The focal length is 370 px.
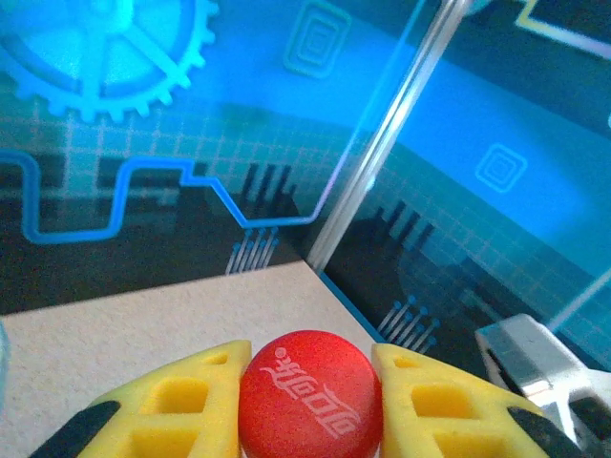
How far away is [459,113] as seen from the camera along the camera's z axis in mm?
748

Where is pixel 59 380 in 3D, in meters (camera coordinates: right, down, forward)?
(-0.362, 0.223, 0.541)

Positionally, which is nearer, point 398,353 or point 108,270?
point 398,353

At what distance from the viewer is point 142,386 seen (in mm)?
69

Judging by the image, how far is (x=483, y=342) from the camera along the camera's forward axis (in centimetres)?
16.3

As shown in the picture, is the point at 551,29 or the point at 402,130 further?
the point at 402,130

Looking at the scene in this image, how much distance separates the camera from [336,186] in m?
0.913

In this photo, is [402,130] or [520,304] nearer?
[520,304]

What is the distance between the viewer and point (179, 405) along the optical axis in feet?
0.234

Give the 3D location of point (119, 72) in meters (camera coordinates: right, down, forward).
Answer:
(-0.239, -0.200, 0.473)

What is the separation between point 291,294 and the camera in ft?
2.983

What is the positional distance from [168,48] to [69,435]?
53.3cm

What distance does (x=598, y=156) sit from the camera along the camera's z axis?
23.39 inches

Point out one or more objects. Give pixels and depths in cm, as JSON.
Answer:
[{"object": "red cap", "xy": [307, 399], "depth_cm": 7.2}]

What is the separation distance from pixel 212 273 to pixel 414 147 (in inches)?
20.95

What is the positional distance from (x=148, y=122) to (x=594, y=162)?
27.64 inches

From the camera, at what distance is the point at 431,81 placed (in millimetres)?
782

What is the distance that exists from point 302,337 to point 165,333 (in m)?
0.670
